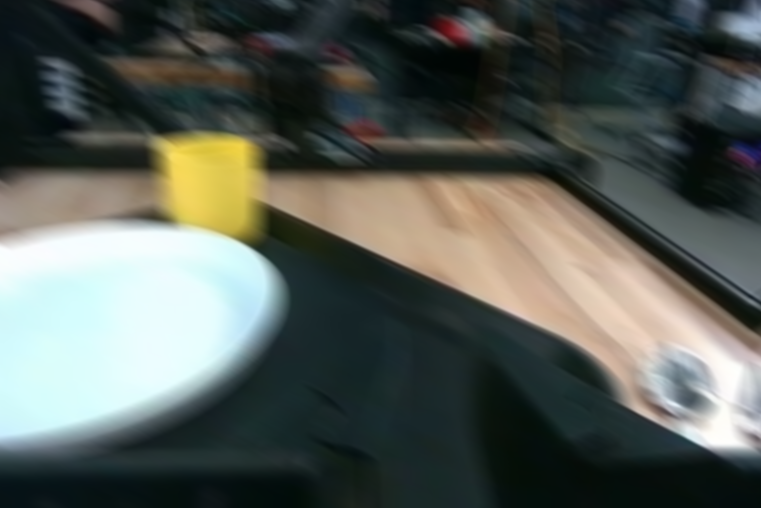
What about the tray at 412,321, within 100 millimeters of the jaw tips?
No
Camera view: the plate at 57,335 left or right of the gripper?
The answer is left.
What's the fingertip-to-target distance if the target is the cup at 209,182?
Estimated at 406 millimeters.
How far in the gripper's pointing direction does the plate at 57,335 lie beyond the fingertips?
224 millimeters along the approach axis.
